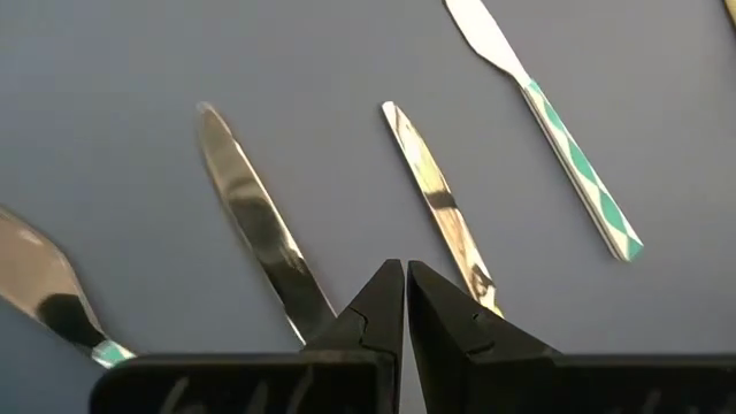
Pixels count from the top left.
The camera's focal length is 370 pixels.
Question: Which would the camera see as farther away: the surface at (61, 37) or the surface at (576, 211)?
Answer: surface at (576, 211)

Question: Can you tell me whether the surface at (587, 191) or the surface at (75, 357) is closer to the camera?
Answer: surface at (75, 357)

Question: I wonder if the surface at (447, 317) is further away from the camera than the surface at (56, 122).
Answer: no

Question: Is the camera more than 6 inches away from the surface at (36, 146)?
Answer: no

